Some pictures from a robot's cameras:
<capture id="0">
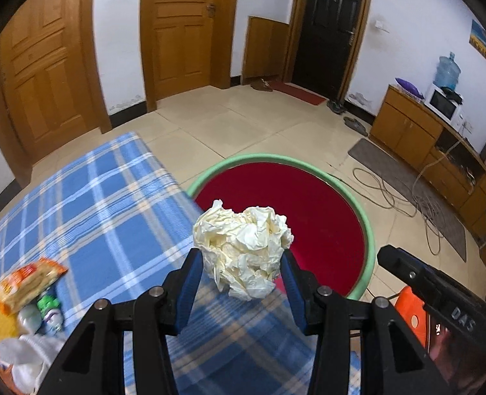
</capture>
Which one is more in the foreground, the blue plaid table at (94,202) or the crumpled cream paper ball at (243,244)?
The crumpled cream paper ball
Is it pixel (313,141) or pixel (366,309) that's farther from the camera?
Pixel (313,141)
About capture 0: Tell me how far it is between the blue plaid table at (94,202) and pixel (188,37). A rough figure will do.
Around 2028 mm
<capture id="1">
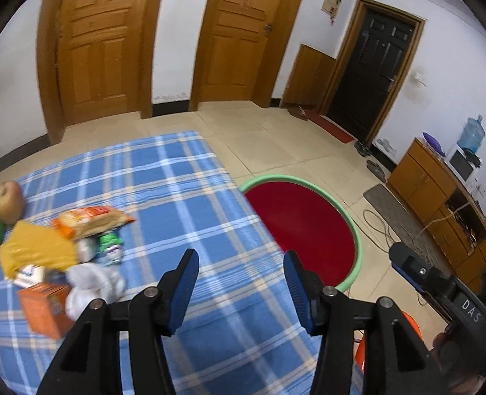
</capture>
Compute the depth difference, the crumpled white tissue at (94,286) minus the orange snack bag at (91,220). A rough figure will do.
Around -54 mm
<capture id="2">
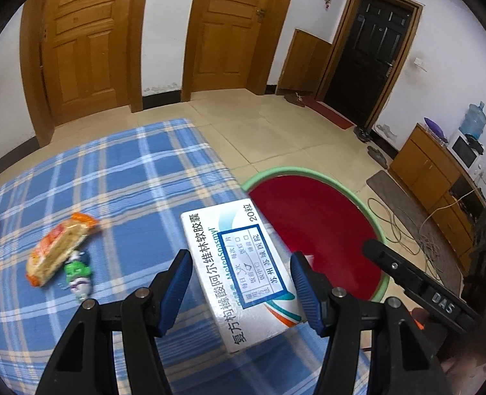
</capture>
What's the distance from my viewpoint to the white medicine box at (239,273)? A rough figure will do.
Around 103 mm
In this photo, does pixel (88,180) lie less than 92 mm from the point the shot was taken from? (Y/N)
N
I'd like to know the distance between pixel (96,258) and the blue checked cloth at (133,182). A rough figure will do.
Around 100 mm
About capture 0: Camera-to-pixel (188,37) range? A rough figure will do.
Around 1414 mm
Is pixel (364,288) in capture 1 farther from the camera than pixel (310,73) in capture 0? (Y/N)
N
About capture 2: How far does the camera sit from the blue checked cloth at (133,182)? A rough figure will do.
Around 210 mm
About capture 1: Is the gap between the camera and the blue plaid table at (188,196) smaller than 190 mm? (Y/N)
N
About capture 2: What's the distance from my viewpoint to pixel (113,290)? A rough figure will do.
Around 130 mm
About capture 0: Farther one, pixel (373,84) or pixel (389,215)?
Pixel (373,84)
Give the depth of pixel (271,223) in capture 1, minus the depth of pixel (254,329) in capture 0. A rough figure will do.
332 mm
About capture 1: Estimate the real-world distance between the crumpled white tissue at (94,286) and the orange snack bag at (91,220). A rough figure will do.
Around 84 mm
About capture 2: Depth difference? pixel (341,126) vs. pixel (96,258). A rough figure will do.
Around 1824 mm
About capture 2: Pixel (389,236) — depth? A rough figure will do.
Around 994 mm
